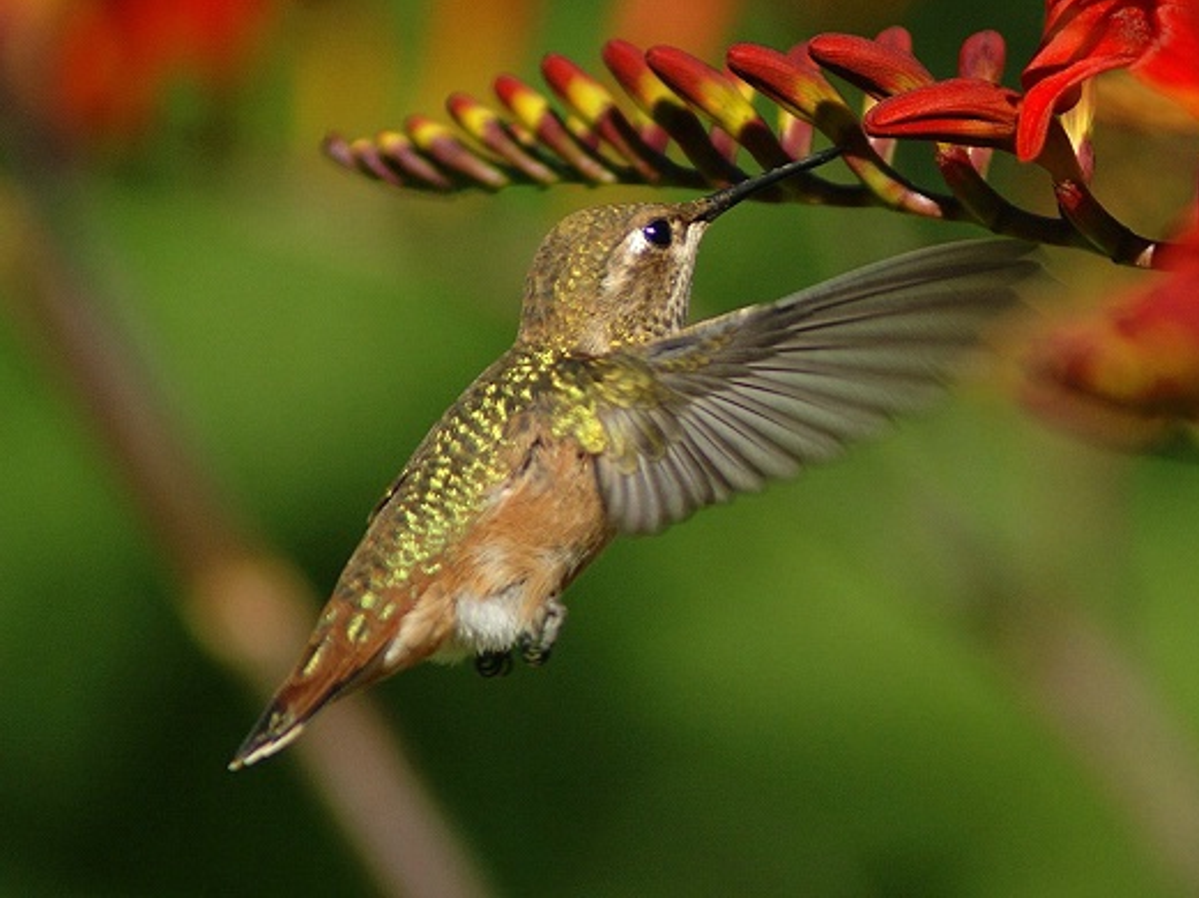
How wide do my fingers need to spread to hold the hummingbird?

roughly 0.027 metres

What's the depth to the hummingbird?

Close to 0.332 metres.

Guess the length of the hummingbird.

I'd put the hummingbird at 0.090 metres.

